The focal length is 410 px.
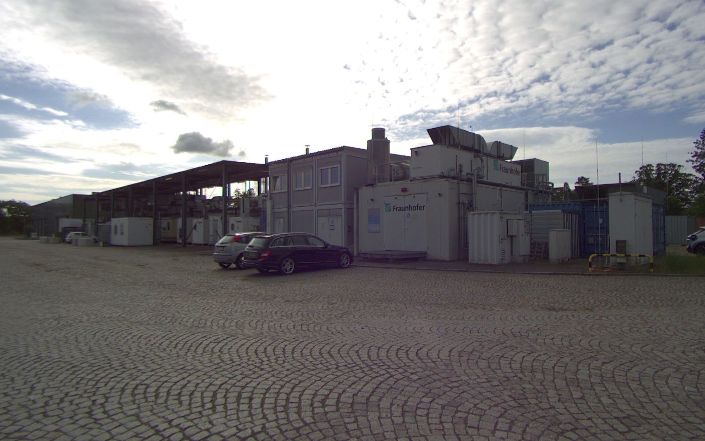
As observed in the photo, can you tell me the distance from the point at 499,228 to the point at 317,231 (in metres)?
10.9

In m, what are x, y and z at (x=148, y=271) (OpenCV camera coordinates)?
(-7.67, 1.85, 15.71)

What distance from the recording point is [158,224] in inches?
1807

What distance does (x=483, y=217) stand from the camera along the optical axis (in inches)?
654

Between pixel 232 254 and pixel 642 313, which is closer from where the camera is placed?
pixel 642 313

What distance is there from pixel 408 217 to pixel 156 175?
3433cm

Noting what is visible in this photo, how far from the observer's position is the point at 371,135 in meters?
21.5

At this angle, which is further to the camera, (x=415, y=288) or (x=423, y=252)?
(x=423, y=252)

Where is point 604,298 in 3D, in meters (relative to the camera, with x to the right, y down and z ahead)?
(5.75, 1.70, 9.32)

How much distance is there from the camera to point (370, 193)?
69.2ft

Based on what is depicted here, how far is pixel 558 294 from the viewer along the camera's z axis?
9820mm

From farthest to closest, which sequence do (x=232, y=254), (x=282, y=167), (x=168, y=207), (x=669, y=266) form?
(x=168, y=207), (x=282, y=167), (x=232, y=254), (x=669, y=266)

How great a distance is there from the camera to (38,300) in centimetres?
878

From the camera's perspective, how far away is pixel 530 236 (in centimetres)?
1890

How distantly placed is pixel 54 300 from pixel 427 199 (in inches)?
548

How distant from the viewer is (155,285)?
12.0 meters

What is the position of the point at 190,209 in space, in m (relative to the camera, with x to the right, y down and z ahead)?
(-17.39, -1.13, 44.77)

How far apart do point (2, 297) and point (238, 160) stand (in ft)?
88.6

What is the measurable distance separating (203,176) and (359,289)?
37792 mm

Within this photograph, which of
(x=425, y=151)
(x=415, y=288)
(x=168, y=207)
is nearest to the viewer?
(x=415, y=288)

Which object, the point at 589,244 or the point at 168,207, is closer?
the point at 589,244

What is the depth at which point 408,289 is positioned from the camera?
10932 millimetres

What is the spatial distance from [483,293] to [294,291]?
15.6ft
